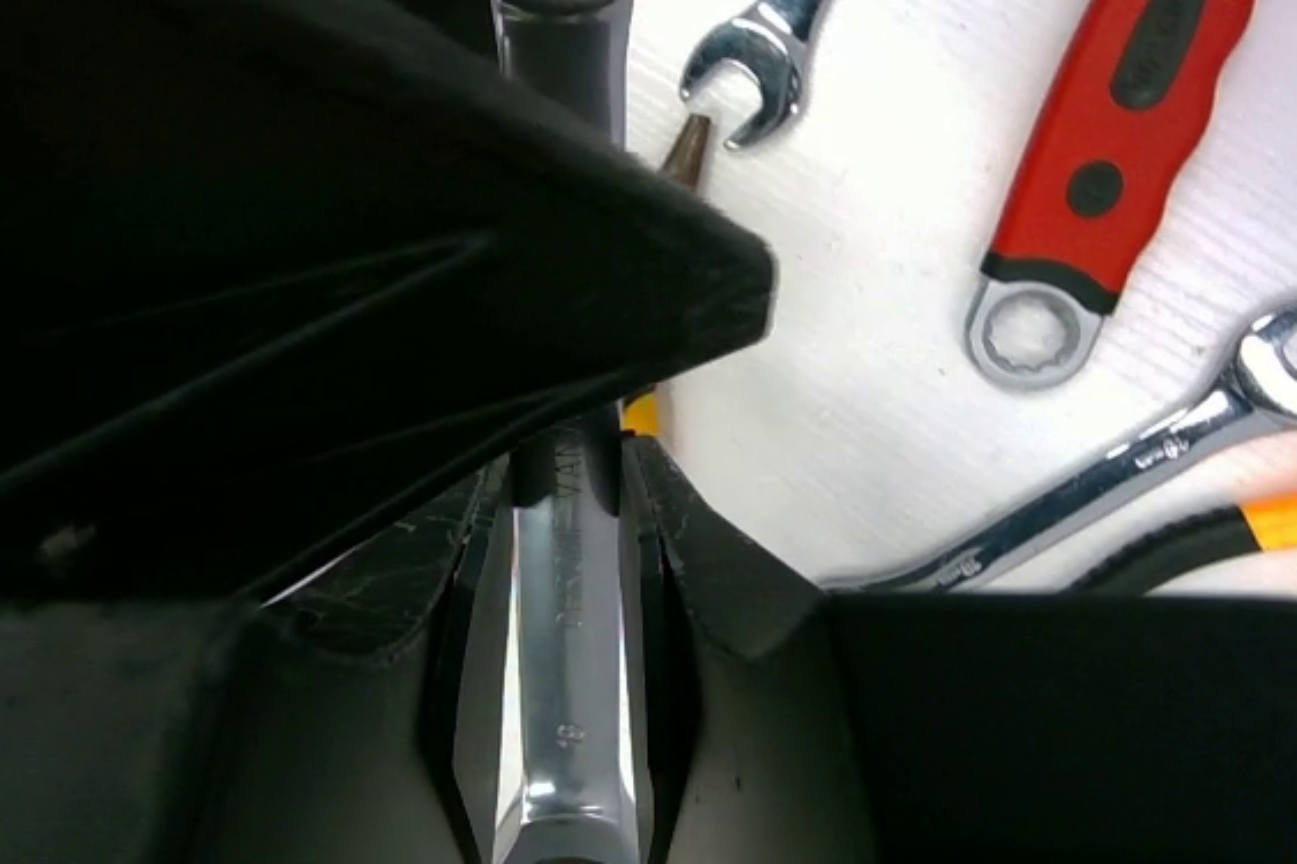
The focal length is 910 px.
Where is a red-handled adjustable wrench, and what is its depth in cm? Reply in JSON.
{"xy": [1123, 118], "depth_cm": 21.6}
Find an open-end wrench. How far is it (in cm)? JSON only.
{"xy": [1256, 395], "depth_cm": 22.8}
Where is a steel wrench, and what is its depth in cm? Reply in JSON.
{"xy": [765, 40], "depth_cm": 25.1}
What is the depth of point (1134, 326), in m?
0.235
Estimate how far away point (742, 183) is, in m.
0.261
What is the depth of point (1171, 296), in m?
0.231
